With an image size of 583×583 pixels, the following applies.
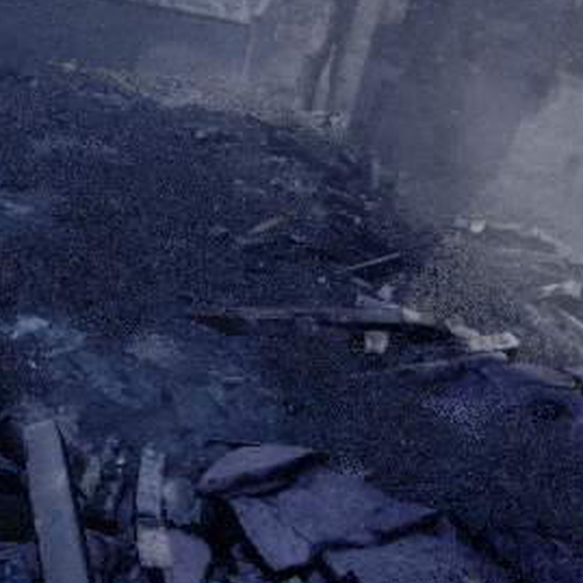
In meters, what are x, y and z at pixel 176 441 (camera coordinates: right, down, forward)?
(-0.77, 0.96, 4.47)

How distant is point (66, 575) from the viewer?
113 inches

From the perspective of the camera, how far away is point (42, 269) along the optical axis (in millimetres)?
6139

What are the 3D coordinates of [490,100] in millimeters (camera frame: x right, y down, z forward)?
(3923, -3914, 14713)

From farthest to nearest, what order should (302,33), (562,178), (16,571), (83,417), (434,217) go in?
(302,33), (562,178), (434,217), (83,417), (16,571)

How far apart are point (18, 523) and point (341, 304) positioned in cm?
411

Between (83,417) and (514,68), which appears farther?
(514,68)

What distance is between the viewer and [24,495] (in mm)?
3605

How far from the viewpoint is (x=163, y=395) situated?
4972 mm

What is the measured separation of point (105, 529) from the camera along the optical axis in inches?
141

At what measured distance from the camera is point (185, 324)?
622 centimetres

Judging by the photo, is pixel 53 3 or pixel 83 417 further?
pixel 53 3

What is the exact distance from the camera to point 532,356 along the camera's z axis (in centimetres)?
671

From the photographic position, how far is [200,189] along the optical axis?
9.84 m

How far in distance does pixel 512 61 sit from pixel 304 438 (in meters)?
11.9

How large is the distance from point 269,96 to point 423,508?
22.8m

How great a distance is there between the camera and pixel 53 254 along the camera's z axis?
6.19 meters

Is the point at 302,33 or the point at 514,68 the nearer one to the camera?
the point at 514,68

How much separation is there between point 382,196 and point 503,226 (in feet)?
6.17

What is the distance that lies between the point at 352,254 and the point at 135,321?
3437 mm

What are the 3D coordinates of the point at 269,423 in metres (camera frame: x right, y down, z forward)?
(-0.19, 0.93, 5.02)

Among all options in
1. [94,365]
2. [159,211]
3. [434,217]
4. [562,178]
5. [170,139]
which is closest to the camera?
[94,365]

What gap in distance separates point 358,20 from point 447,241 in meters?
14.0
